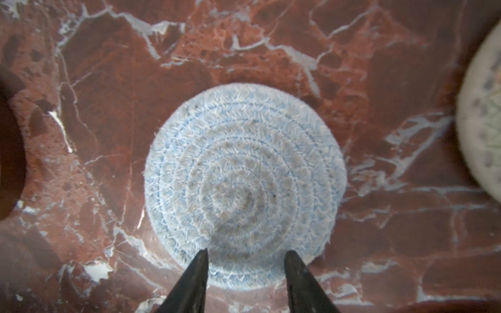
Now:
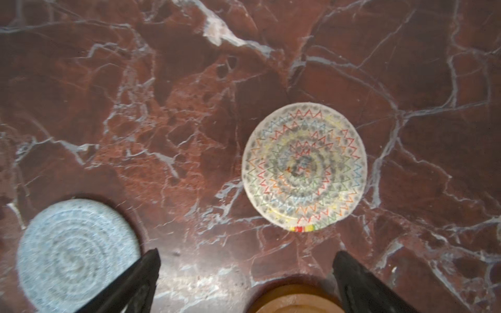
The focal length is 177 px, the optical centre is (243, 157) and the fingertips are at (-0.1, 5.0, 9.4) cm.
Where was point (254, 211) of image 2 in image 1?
[461, 178]
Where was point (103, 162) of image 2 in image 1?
[190, 58]
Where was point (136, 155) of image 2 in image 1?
[249, 49]
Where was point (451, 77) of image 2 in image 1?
out of view
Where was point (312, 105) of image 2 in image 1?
out of view
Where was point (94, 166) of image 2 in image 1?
[175, 63]
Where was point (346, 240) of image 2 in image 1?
out of view
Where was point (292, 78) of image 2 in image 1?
out of view
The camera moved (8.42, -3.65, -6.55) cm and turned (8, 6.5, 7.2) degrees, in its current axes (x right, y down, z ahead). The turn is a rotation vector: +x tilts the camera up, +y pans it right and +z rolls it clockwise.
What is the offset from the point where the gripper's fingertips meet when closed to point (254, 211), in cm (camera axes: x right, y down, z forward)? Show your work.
Same point in image 1: (461, 178)
Lens distortion: small
Corrected for the turn = (461, 178) rotated by (-8, -6.5, -7.2) degrees = (421, 176)
Parallax in x = 421 - 254 = 167 px
Pixels from centre = 421 - 243 = 178 px
Depth = (focal length * move right - pixels from centre * move ahead) / parallax = (177 * 8.42 - 178 * (-6.55)) / 167 = (1490.34 - (-1165.9)) / 167 = 2656.24 / 167 = 15.9 cm
Right of the camera ≈ 1.0 cm
Down from the camera ≈ 4.6 cm
Offset = (right, down, depth) - fingertips = (1.0, 4.6, 15.9) - (-0.1, 5.0, 9.4) = (1.1, -0.4, 6.5) cm
Is that point where the fingertips would close? no
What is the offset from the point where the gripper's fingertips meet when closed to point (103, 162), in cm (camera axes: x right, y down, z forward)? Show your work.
Same point in image 1: (190, 58)
Lens distortion: small
Corrected for the turn = (190, 58) rotated by (-8, -6.5, -7.2) degrees = (161, 93)
Parallax in y = 93 - 162 = -69 px
Pixels from centre = 93 - 157 = -64 px
Depth = (focal length * move down - pixels from centre * move ahead) / parallax = (177 * (-3.65) - (-64) * (-6.55)) / (-69) = (-646.05 - 419.2) / (-69) = -1065.25 / (-69) = 15.4 cm
Right of the camera = (x - centre x) * depth / focal length = (103 - 243) * 15.4 / 177 = -12.2 cm
Down from the camera = (y - centre y) * depth / focal length = (162 - 157) * 15.4 / 177 = 0.4 cm
Offset = (right, down, depth) - fingertips = (-12.2, 0.4, 15.4) - (-0.1, 5.0, 9.4) = (-12.1, -4.6, 6.0) cm
Is that point where the fingertips would close? no
